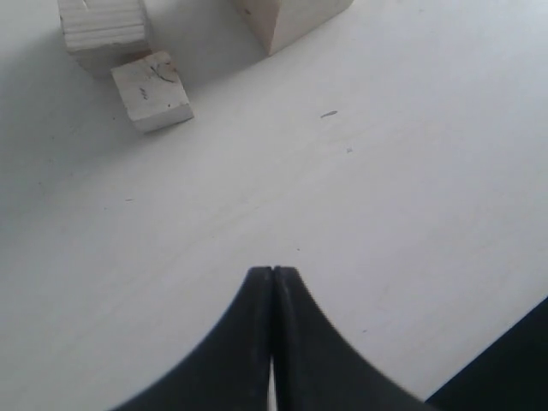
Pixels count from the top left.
Estimate the width of the small cube seen at (149, 85): is it below 5.1 cm?
Answer: yes
In camera terms, the target is the small cube seen at (149, 85): what left/right, up/down and forward/back move should the large pale wood cube seen at (105, 32) make to get there? Report lengths in centimeters. No need to be exact. Count right and up and forward as positive.
Answer: 2, -3, 1
